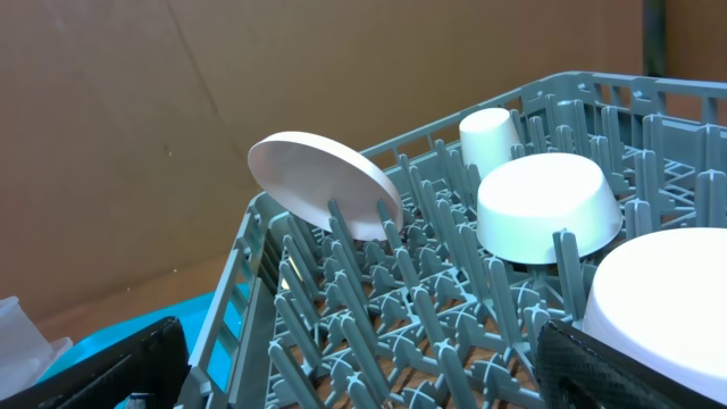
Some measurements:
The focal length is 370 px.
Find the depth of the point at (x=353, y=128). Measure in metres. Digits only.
0.589
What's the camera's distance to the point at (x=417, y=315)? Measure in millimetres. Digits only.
329
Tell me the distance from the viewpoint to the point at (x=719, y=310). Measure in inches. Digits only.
6.6
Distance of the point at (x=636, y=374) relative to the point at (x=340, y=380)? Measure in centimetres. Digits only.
25.6
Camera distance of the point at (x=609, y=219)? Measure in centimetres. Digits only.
27.6
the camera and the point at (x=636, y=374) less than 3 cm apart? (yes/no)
no
